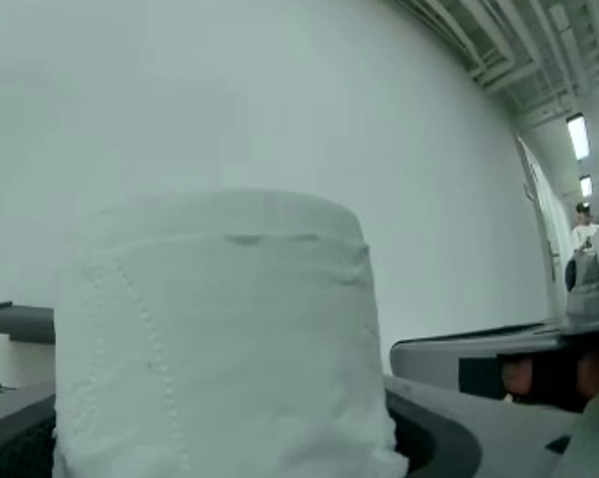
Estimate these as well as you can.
- From where this photo was taken, how far away is the spot at (27, 202)? Reply in plain English.
- About 23.3 centimeters.
- What is the true 3D distance from the spot at (96, 141) to the spot at (378, 227)? Reply in plain English.
- Looks like 56.9 centimeters.
- So how far away from us is the spot at (58, 42) in this picture? Reply in plain English.
- That's 27.9 centimeters.
- Out of the spot at (420, 248) and the spot at (83, 135), which one is the farther away? Reply in plain English.
- The spot at (420, 248) lies farther out.
- Which one is farther, camera-wise: the spot at (105, 150) or the spot at (378, 227)? Reply in plain English.
- The spot at (378, 227), I'd say.
- i need the depth for the spot at (96, 141)
Reply in plain English.
- Somewhere near 29.9 centimeters.
- Estimate the distance that separates the spot at (420, 248) and the spot at (105, 150). Reply in plain English.
- I'd say 73.0 centimeters.
